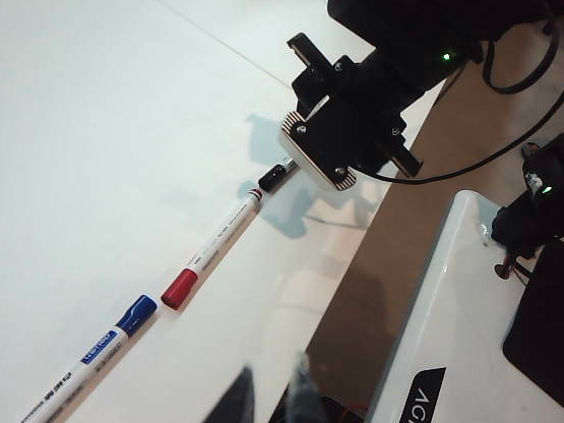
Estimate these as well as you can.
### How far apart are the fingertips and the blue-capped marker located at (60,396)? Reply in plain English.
The blue-capped marker located at (60,396) is located 28.6 centimeters from the end effector's fingertips.

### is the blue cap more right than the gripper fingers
no

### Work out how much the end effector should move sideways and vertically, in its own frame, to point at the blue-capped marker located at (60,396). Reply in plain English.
The sideways and vertical offset from the gripper's axis to the blue-capped marker located at (60,396) is 16.5 centimeters left and 18.5 centimeters down.

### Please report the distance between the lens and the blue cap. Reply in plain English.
The depth of the blue cap is 36.4 centimeters.

